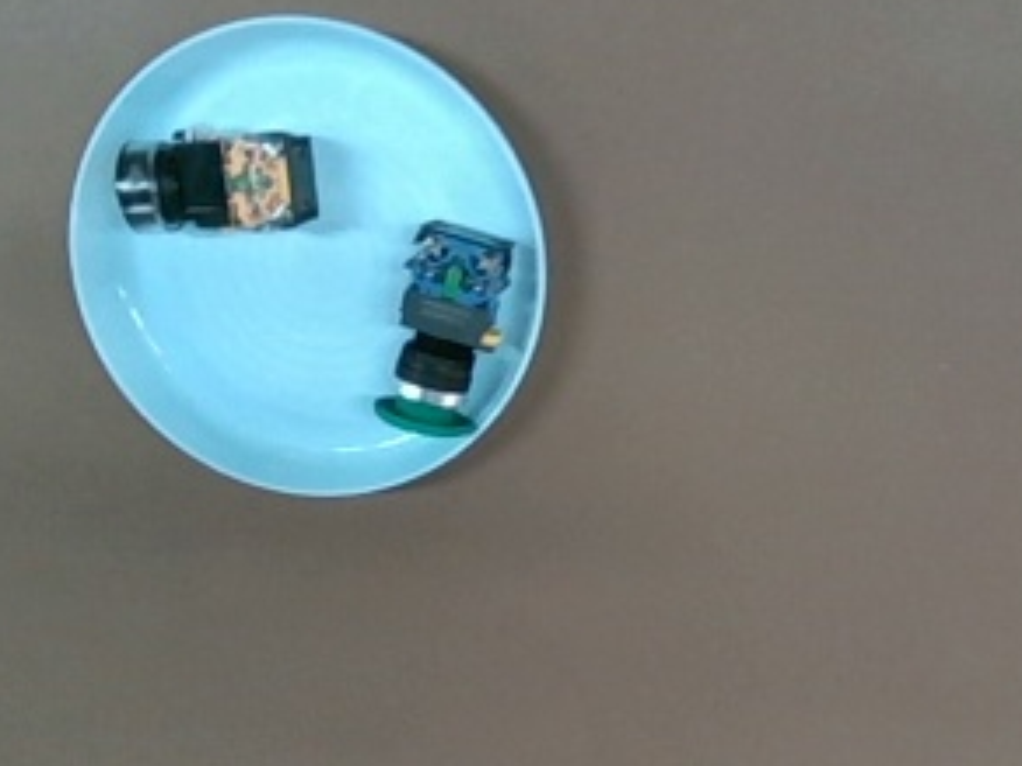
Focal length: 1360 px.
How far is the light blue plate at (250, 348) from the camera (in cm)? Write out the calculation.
True span ≈ 18.5 cm
Edge pixels: (308, 19), (308, 494)
Span in the image = 494 - 19 = 475 px
Distance from the camera = focal length * true span / span in the image = 1360 * 18.5 / 475 = 53.0 cm
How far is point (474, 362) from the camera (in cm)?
52.9
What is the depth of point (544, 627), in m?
0.57
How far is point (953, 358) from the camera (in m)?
0.53
